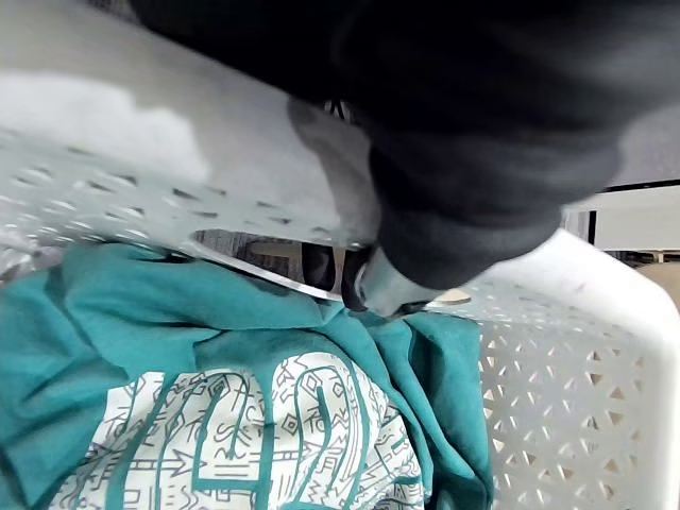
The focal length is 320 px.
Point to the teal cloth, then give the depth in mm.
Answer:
[213, 425], 120 mm

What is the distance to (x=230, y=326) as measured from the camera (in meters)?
0.134

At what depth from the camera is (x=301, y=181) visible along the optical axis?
62mm

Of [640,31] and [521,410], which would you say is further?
[521,410]

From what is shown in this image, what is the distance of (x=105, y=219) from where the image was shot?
96mm

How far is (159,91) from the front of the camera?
52 mm

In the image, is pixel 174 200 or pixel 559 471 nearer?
pixel 174 200

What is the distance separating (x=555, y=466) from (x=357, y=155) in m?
0.201

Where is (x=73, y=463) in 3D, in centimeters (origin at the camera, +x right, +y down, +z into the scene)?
(-9.8, 7.1, 11.4)

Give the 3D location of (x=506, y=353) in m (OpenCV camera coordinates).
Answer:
(0.094, 0.052, 0.190)

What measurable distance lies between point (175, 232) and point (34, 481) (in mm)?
101

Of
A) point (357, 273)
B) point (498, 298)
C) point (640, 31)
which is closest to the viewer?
point (640, 31)

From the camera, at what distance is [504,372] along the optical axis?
19.2 centimetres

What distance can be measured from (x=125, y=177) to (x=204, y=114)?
2.4cm

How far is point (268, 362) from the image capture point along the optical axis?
0.426ft

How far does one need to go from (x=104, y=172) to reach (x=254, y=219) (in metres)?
0.030

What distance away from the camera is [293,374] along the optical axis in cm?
13.2

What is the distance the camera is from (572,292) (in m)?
0.088
